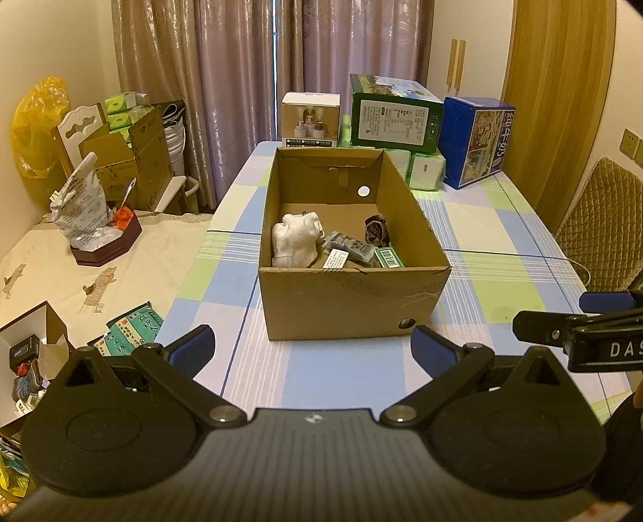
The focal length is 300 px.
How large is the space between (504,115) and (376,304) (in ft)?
2.328

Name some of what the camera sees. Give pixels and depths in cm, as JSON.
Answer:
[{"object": "bench", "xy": [482, 225], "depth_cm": 59.4}, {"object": "cardboard box", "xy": [354, 299], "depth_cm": 33.0}, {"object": "white carton", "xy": [310, 120], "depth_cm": 63.9}, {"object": "green barcode box", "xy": [388, 257], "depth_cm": 42.7}, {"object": "green carton", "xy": [396, 115], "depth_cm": 58.1}, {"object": "grey packet", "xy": [349, 245], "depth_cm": 49.6}]

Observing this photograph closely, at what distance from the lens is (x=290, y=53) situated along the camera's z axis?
1.312 meters

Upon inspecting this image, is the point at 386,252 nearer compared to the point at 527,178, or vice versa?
the point at 386,252

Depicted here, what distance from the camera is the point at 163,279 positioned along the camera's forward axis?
0.819 metres

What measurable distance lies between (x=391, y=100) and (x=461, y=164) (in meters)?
0.248

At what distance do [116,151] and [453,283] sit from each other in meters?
1.204

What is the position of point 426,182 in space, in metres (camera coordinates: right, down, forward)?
(0.273, -0.173, 0.676)

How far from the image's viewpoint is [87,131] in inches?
41.41

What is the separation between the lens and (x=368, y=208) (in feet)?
2.030

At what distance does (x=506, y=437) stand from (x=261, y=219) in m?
0.570

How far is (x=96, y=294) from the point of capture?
76.5cm

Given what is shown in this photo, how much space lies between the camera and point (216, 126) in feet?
5.205

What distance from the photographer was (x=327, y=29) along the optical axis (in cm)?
123.6

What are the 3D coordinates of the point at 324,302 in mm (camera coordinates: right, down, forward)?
(12, 54, 333)

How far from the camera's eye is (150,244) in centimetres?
93.9

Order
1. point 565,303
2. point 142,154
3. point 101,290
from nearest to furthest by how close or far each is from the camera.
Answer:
point 565,303, point 101,290, point 142,154

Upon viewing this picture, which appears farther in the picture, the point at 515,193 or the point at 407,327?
the point at 515,193
